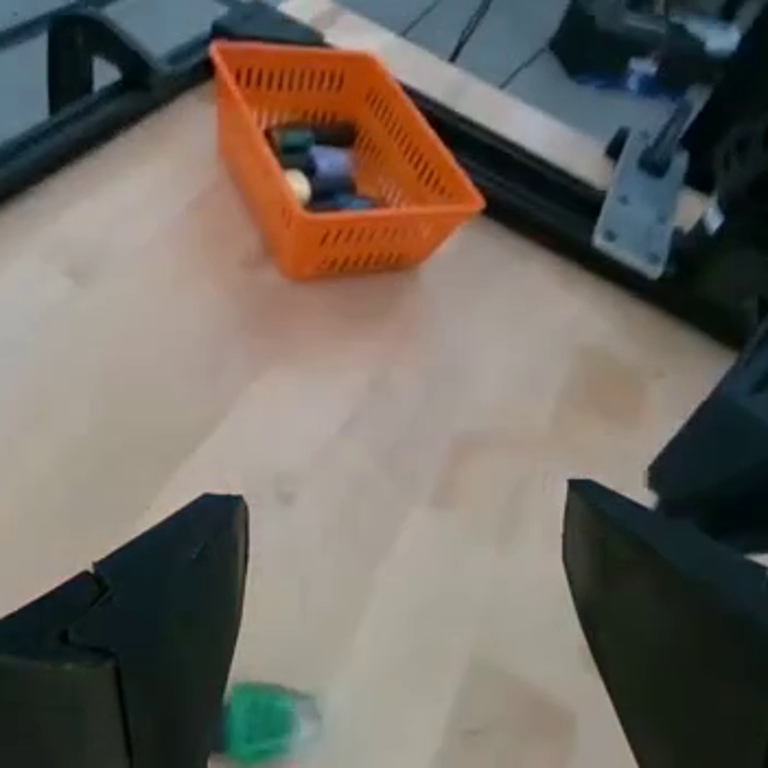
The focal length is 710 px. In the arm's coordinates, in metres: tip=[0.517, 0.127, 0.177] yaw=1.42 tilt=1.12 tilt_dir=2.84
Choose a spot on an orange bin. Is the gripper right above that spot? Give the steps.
Orange bin: at (281, 82)
Spot straight below the gripper: below the picture
Offset right in the picture ≈ -0.013 m
Offset up in the picture ≈ 0.372 m
Picture right, in the arm's axes = (cos(yaw), sin(yaw)) = (cos(1.42), sin(1.42)) = (0.150, 0.989)
Picture up, in the arm's axes = (-sin(yaw), cos(yaw)) = (-0.989, 0.150)
Move = offset right * picture right + offset up * picture up = -0.013 * (0.150, 0.989) + 0.372 * (-0.989, 0.150) = (-0.370, 0.043) m
New position = tip + move = (0.517, 0.127) + (-0.370, 0.043) = (0.147, 0.170) m
Length of the move = sqrt((-0.370)^2 + 0.043^2) = 0.372 m
Lined up (within 0.02 m)? 0.372 >= 0.02, so no
